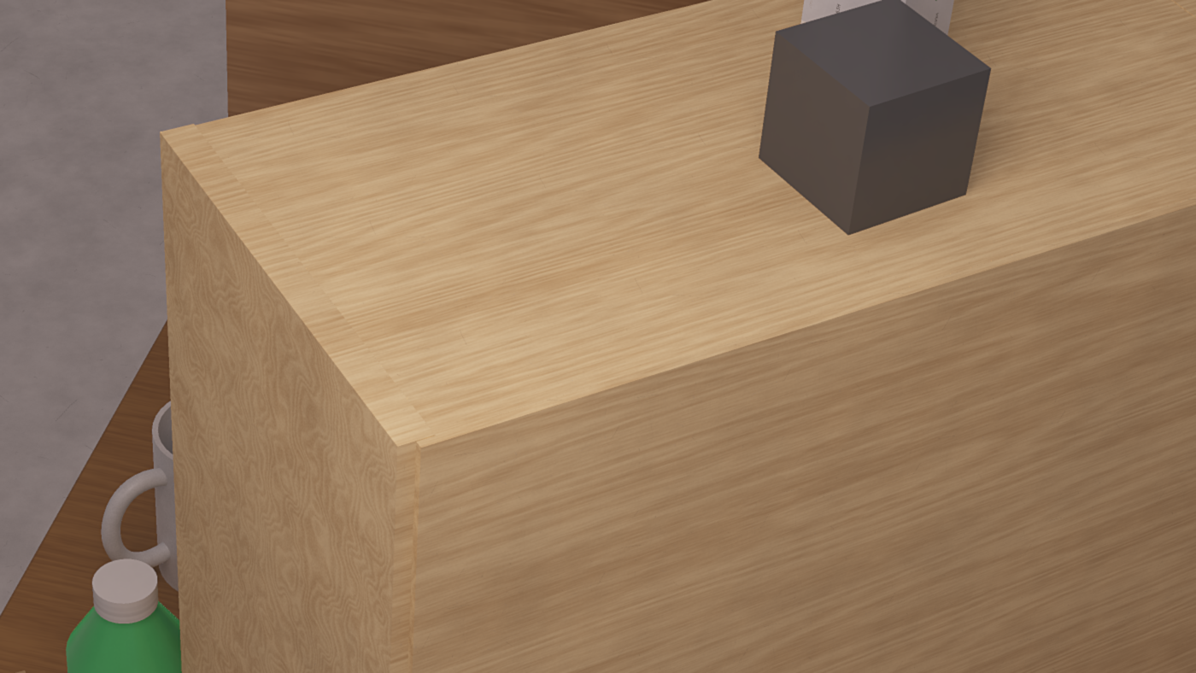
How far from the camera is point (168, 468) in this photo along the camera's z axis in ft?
4.37

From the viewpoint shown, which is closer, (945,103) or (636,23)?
(945,103)

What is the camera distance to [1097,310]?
3.349 feet

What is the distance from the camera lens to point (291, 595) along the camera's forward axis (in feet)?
3.31

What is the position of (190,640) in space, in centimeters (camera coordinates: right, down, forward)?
(-18.7, 13.9, 115.9)

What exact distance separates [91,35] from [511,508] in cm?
229.7

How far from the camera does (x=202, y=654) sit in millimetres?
1148

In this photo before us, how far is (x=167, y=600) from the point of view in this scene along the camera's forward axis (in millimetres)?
1380

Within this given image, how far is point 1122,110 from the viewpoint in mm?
1064

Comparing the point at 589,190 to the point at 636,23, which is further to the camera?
the point at 636,23

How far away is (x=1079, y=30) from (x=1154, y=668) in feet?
1.04

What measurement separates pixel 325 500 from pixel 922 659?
0.30 metres

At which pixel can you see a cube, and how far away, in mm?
(872, 114), 946 mm

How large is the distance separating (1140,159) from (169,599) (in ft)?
2.00

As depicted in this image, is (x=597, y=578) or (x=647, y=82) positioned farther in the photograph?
(x=647, y=82)

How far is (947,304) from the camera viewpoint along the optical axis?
96.8 cm

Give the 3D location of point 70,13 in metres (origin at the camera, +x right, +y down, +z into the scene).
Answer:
(-0.650, -0.398, 3.122)

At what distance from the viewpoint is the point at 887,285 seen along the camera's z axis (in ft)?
3.13
